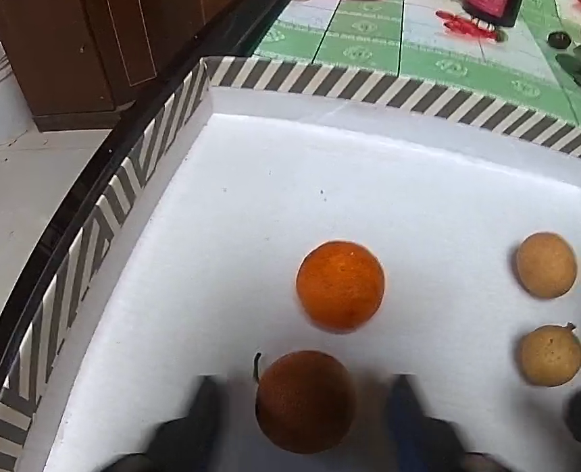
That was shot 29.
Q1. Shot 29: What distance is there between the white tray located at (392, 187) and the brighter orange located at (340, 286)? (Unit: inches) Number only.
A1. 3.0

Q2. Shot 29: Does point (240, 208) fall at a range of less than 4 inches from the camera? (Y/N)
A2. N

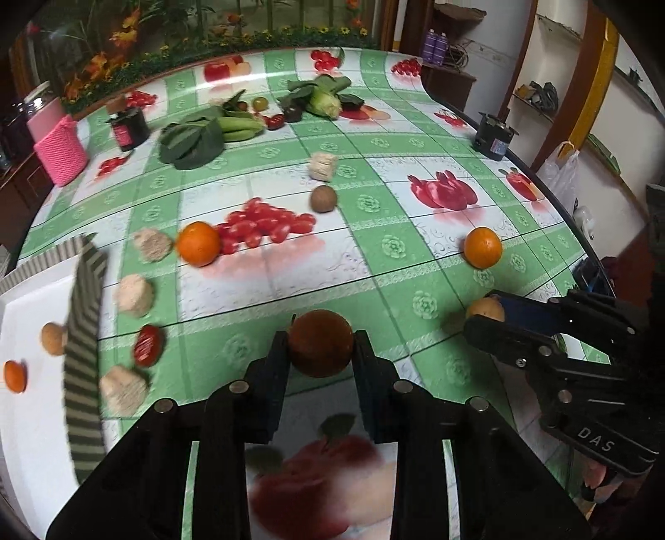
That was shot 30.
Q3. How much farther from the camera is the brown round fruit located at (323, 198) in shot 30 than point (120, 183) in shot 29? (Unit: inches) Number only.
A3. 1.7

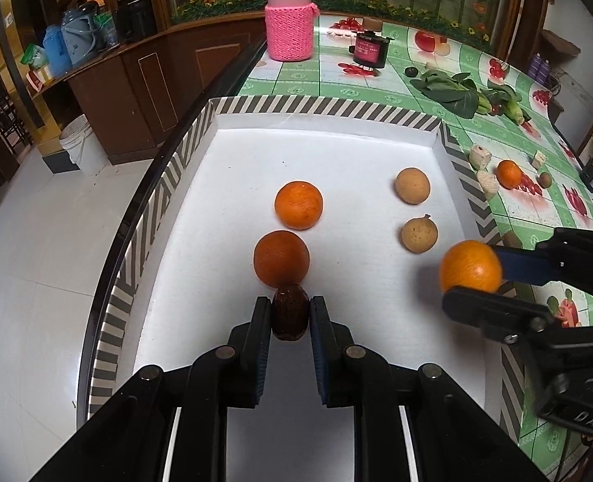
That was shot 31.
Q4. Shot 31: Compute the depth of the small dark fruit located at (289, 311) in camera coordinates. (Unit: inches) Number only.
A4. 4.5

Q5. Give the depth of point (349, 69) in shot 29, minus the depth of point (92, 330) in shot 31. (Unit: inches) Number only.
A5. 2.7

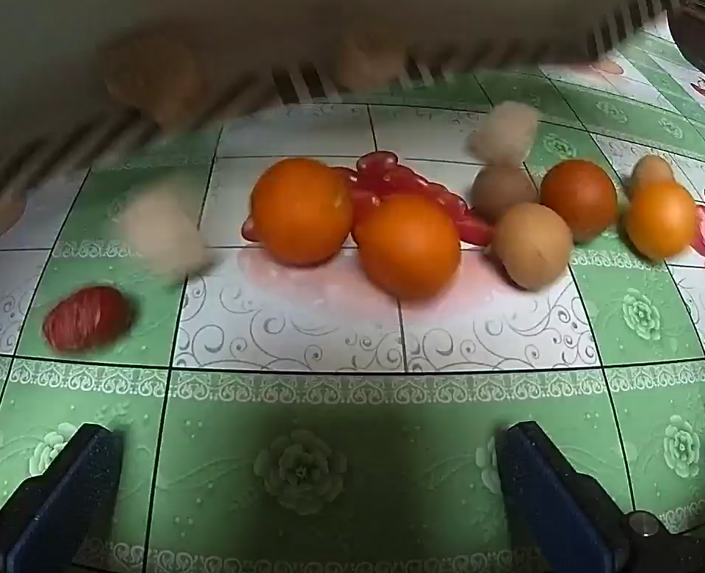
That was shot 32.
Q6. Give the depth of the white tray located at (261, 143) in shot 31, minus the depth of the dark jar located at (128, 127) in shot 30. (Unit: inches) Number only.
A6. -1.4

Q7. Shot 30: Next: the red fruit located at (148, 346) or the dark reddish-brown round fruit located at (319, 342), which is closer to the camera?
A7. dark reddish-brown round fruit

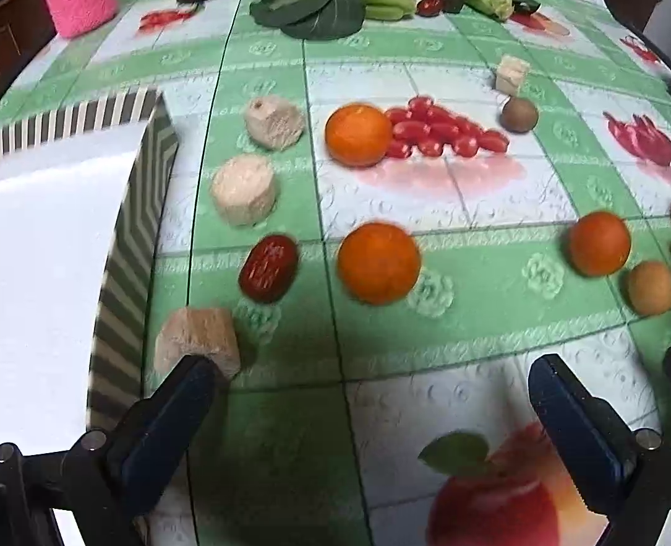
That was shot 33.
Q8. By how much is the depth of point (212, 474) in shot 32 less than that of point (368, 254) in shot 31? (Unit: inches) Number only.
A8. 2.1

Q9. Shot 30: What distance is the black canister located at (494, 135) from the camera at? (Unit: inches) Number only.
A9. 10.8

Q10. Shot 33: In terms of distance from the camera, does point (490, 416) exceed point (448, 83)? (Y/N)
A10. N

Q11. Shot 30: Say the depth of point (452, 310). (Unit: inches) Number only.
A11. 6.5

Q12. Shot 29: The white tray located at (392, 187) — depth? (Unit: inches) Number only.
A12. 7.5

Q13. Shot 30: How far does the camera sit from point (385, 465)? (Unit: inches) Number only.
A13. 4.3

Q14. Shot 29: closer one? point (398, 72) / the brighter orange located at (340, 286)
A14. brighter orange located at (340, 286)

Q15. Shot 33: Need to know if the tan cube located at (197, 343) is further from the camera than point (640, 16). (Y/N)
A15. N

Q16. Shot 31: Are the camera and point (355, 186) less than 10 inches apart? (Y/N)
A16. Y

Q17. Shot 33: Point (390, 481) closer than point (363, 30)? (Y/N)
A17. Y

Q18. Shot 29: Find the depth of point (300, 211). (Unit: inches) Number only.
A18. 7.2

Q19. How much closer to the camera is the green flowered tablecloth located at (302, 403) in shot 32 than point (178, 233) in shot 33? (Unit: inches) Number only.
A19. 1.7

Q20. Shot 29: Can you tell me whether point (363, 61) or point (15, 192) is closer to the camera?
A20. point (363, 61)

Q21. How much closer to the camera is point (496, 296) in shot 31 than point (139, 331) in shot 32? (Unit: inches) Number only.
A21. 1.9

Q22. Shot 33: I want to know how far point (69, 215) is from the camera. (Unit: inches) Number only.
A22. 6.4

